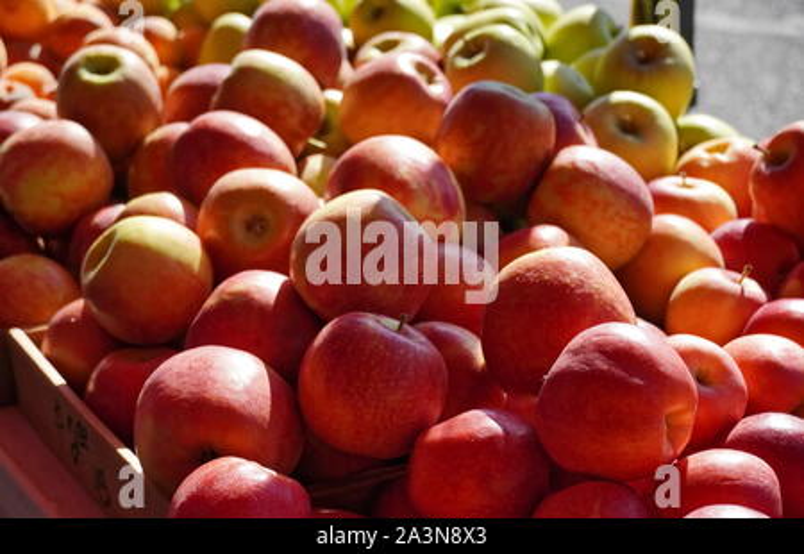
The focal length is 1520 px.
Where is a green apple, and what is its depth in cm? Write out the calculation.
Location: (649, 67)
Edge pixels: (604, 54), (694, 79)
Size in pixels = √((694 − 604)² + (79 − 54)²) = 93 px
Real size ≈ 7.1 cm
Distance = focal length × real size ÷ size in pixels = 1520 × 7.1 ÷ 93 = 116.0 cm
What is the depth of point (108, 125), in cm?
102.6
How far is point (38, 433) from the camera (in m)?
0.93
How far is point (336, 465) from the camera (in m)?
0.79
